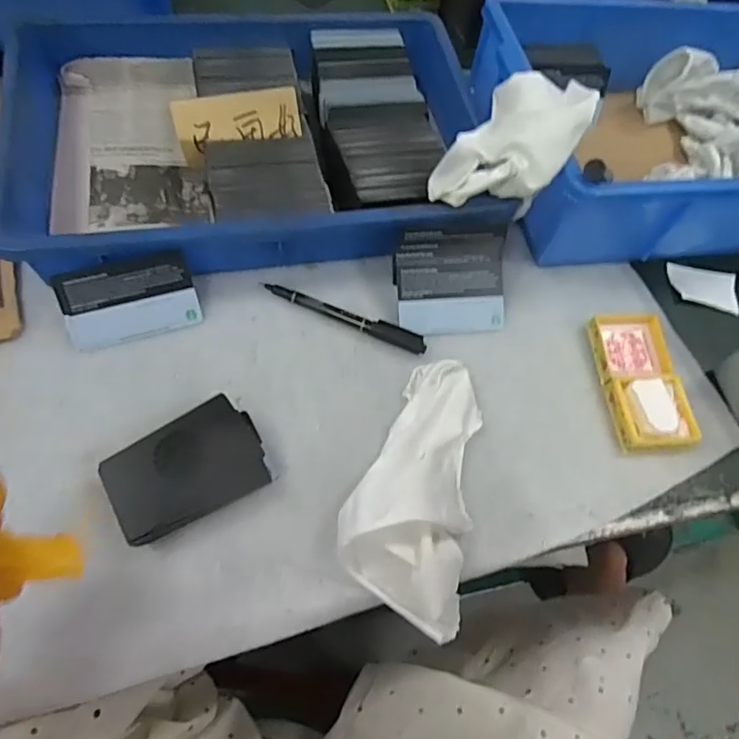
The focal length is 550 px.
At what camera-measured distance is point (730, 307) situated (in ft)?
1.561

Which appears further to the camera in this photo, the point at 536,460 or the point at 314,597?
the point at 536,460

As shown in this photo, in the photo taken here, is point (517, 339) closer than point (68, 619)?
No

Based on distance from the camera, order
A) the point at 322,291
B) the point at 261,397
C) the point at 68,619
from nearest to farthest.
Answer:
1. the point at 68,619
2. the point at 261,397
3. the point at 322,291

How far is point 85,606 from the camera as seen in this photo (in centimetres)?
31.5

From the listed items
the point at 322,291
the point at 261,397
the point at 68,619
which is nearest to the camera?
the point at 68,619

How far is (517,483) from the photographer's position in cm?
37.8

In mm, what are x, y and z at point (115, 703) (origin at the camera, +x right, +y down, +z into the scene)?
(-182, 239, 396)

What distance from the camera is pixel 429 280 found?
42.5 centimetres

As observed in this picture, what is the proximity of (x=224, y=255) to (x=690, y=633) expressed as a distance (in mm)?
1271

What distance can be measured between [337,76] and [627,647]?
23.68 inches

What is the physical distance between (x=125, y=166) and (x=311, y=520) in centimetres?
33.0

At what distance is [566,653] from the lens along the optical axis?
0.528 meters

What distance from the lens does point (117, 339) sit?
393 millimetres

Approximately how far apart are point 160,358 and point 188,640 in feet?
0.606

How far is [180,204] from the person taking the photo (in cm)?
44.9

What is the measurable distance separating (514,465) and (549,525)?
0.147 feet

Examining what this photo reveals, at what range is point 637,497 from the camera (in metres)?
0.386

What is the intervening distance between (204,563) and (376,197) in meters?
0.278

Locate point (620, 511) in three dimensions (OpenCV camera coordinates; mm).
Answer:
(172, 97, 379)

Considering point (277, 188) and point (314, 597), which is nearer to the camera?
point (314, 597)

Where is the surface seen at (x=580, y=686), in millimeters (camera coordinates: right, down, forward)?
(192, 289, 503)

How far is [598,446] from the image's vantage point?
0.399 meters
